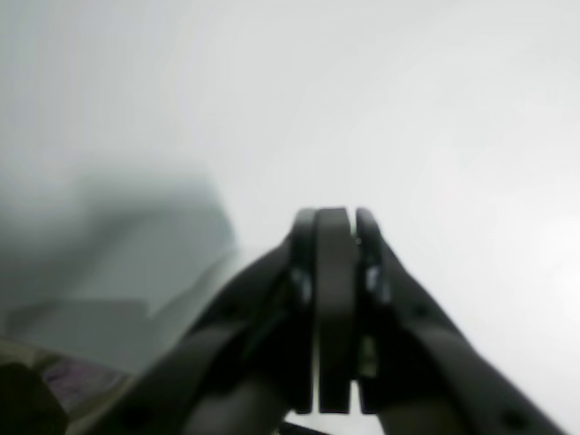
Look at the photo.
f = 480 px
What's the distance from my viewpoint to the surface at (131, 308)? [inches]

7 inches

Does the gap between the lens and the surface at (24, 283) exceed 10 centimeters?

yep

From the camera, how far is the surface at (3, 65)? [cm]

18 centimeters

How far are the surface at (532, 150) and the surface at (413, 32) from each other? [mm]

55 millimeters

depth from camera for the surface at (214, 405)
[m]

0.07 meters

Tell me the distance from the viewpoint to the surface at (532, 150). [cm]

15 centimeters

